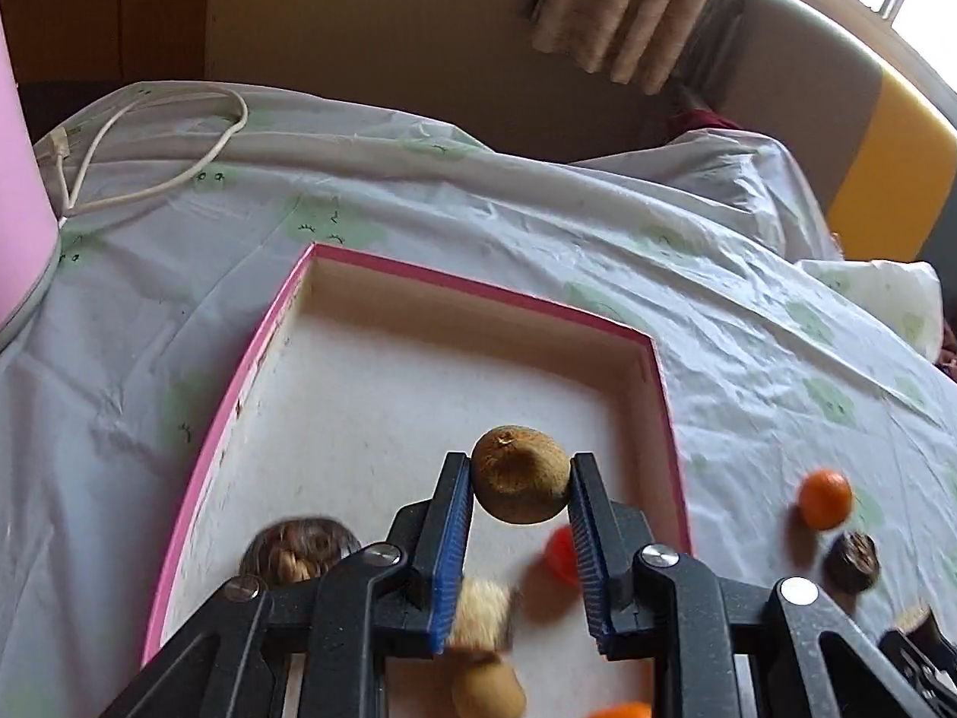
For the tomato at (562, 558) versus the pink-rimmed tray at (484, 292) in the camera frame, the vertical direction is down.
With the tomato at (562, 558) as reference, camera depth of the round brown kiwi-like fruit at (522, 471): closer.
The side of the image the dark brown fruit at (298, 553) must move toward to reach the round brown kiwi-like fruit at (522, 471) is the right.
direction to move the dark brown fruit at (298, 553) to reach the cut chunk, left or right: right
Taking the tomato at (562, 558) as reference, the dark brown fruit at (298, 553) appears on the left side in the photo.
